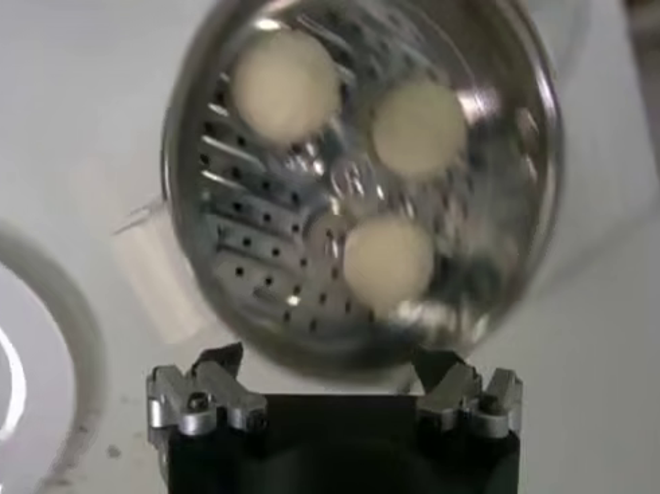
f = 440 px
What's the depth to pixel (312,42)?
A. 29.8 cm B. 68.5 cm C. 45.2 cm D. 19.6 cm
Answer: A
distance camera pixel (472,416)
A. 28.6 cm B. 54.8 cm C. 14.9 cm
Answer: C
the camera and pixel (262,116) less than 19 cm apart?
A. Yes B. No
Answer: B
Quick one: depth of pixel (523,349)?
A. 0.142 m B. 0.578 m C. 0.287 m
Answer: B
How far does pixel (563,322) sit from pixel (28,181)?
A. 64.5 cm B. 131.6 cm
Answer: A
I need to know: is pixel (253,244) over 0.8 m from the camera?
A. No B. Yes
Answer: A
